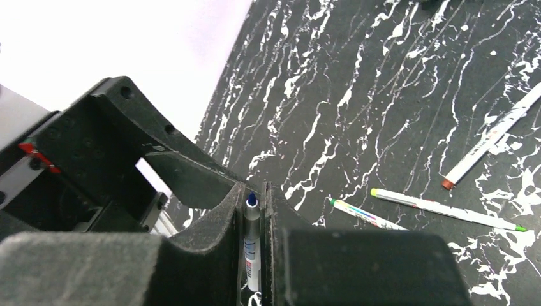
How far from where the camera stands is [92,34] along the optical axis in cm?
53.0

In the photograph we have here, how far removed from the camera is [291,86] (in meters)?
0.488

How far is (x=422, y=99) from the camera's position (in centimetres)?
32.0

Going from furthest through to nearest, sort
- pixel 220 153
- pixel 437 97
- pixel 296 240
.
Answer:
1. pixel 220 153
2. pixel 437 97
3. pixel 296 240

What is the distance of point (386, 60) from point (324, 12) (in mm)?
181

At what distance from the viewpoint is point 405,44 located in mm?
356

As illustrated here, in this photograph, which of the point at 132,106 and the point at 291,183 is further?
the point at 291,183

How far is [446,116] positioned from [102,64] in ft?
1.984

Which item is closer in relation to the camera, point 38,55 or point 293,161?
point 293,161

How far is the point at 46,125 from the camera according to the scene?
0.434 feet

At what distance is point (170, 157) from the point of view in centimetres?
16.5

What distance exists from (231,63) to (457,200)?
0.545m

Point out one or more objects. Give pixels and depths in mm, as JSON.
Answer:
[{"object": "whitish pen", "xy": [252, 245], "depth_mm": 118}]

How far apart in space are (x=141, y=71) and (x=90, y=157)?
20.49 inches

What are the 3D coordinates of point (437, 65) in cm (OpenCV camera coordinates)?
(19.4, -10.5, 31.9)

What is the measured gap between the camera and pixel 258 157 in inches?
19.42

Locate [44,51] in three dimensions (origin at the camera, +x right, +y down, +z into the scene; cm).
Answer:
(-40.9, -18.8, 49.5)

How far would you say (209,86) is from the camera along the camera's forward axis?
68.8 cm
